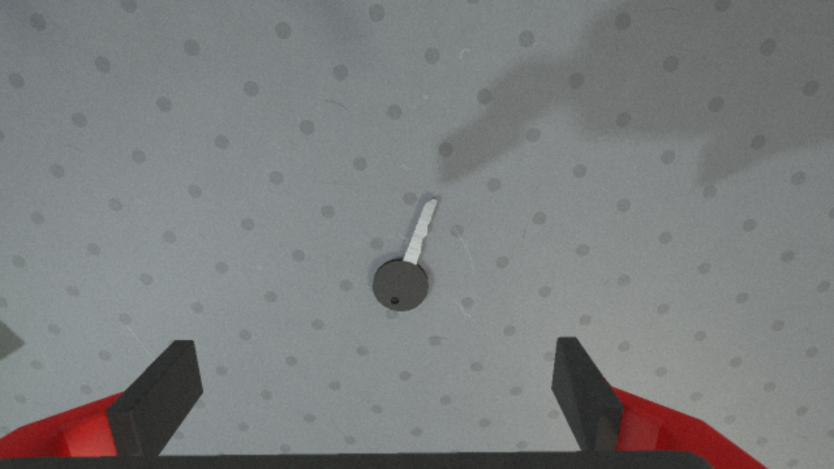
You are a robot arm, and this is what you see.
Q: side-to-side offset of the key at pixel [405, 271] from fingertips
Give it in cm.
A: right 0.7 centimetres
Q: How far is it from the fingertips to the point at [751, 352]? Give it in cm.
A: 20.0 centimetres
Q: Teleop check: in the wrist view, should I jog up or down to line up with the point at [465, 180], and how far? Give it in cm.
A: up 3.9 centimetres
